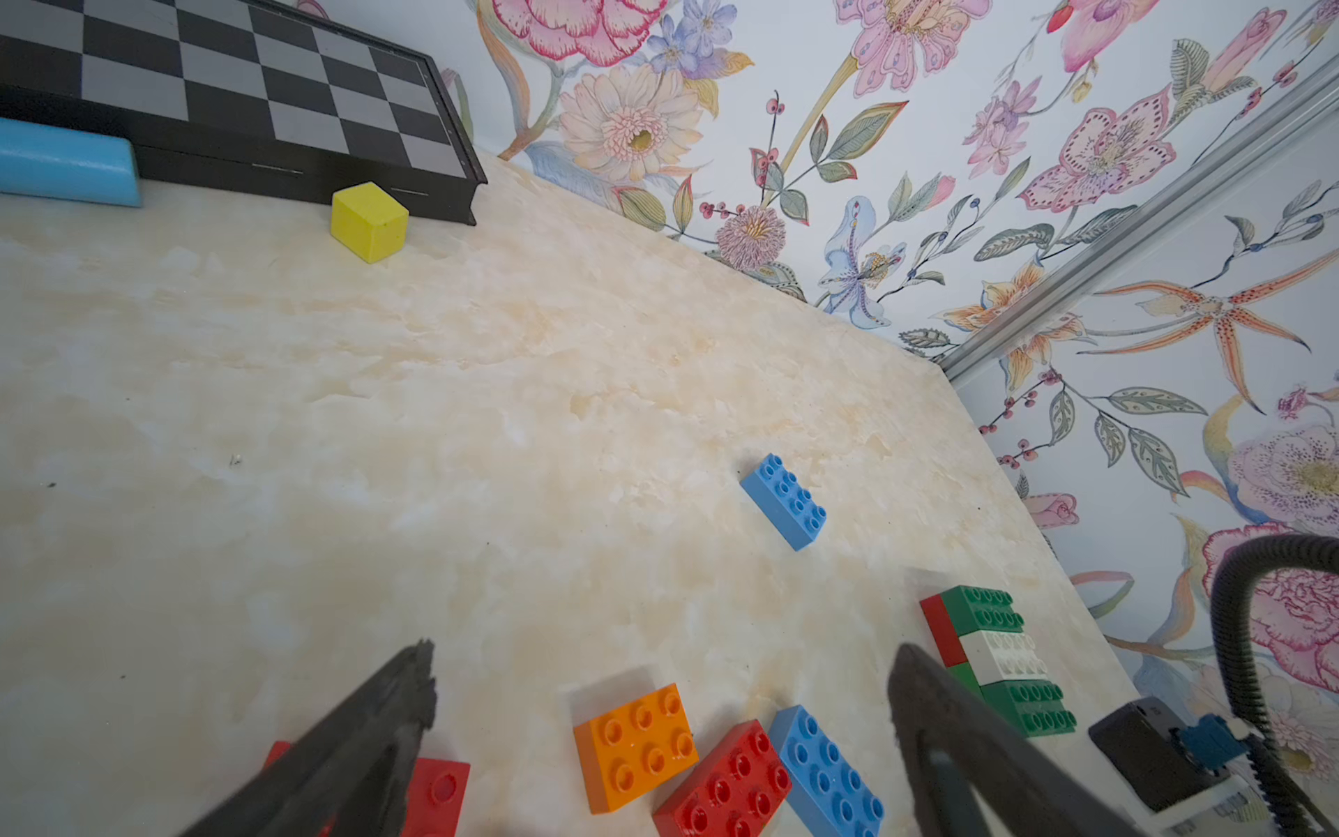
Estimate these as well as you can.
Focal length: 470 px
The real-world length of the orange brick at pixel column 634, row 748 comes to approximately 5 cm.
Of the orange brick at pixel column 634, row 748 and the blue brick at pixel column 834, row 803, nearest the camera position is the orange brick.
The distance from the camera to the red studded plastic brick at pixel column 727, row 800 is 21 cm.
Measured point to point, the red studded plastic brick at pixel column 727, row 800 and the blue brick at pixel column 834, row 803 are 7 cm apart.
